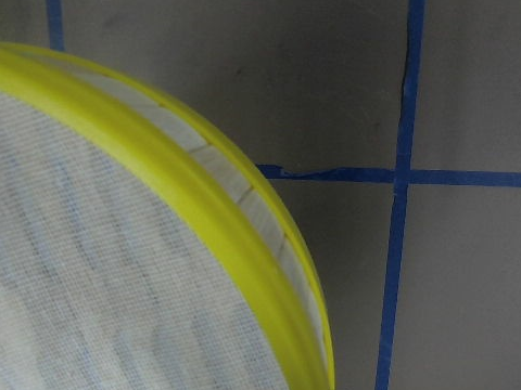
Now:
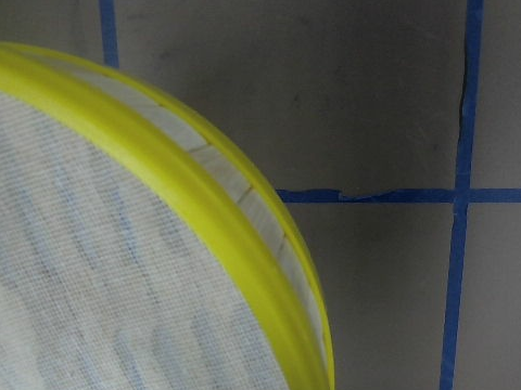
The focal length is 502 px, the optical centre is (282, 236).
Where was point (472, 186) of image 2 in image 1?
[412, 167]
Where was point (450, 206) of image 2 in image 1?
[391, 186]
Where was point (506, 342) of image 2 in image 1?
[443, 325]
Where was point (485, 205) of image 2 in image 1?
[425, 186]
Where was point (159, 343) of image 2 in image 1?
moved
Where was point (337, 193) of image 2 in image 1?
[278, 169]
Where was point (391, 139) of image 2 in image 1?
[333, 116]
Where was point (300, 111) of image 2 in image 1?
[243, 84]
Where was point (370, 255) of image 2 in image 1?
[311, 232]
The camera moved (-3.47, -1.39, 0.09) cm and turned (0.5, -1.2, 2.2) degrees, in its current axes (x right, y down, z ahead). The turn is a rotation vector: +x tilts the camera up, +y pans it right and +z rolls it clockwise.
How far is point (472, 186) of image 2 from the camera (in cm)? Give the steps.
Same point in image 1: (412, 167)
Lens distortion: small
With the camera's turn undone = (412, 167) rotated by (-0.5, 1.2, -2.2) degrees = (420, 166)
Shift in x = 420 - 472 = -52 px
Pixels from centre = 420 - 282 = 138 px
Depth = (focal length * move right - pixels from centre * move ahead) / shift = (502 * (-3.47) - 138 * 0.09) / (-52) = (-1741.94 - 12.42) / (-52) = -1754.36 / (-52) = 33.7 cm
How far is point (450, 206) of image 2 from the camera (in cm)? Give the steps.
Same point in image 1: (391, 186)
Lens distortion: small
With the camera's turn undone = (391, 186) rotated by (-0.5, 1.2, -2.2) degrees = (400, 186)
Shift in x = 400 - 450 = -50 px
Pixels from centre = 400 - 282 = 118 px
Depth = (focal length * move right - pixels from centre * move ahead) / shift = (502 * (-3.47) - 118 * 0.09) / (-50) = (-1741.94 - 10.62) / (-50) = -1752.56 / (-50) = 35.1 cm
